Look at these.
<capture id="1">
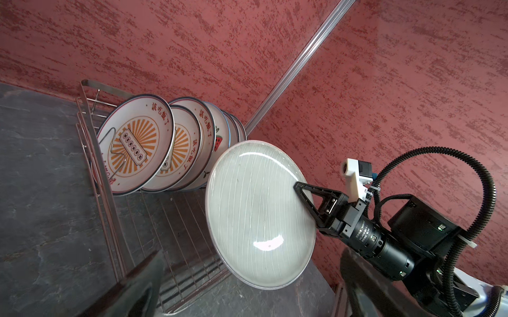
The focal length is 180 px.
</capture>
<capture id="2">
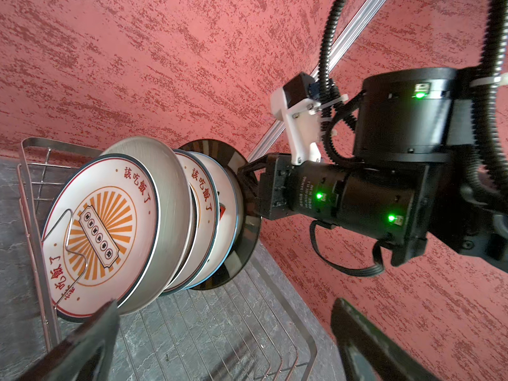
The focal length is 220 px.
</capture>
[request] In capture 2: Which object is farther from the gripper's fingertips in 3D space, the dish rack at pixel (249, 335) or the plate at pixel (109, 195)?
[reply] The dish rack
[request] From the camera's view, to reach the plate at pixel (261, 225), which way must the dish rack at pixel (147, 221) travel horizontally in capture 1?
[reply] Right
